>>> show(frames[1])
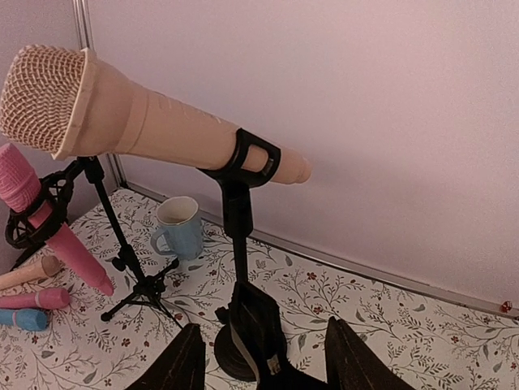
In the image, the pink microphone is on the left.
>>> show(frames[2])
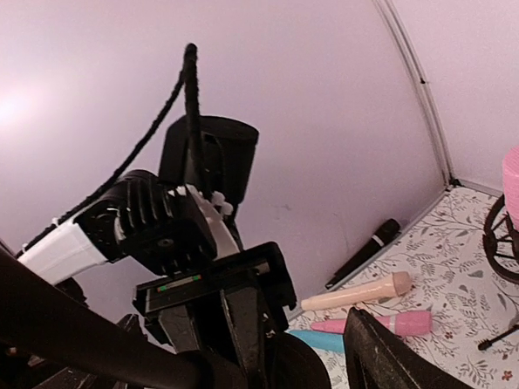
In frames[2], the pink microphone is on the right.
